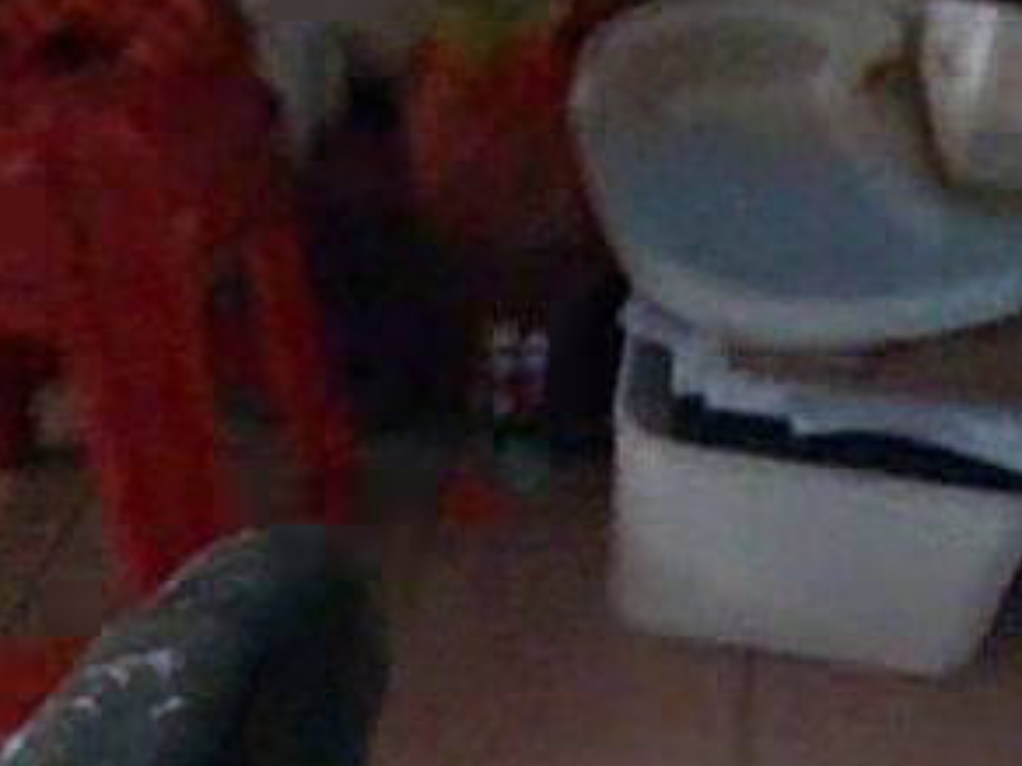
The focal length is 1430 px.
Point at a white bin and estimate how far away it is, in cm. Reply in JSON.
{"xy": [743, 550], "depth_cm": 96.0}
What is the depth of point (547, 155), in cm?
102.7
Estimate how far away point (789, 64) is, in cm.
109.7
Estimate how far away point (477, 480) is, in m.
1.131
